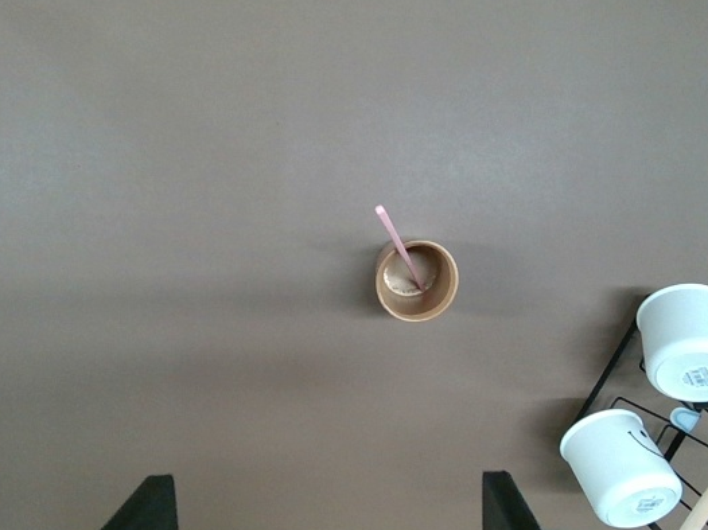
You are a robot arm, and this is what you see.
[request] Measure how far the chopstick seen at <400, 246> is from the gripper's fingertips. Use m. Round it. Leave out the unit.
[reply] 0.36
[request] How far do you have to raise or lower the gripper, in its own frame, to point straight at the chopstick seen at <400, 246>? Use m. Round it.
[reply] 0.06 up
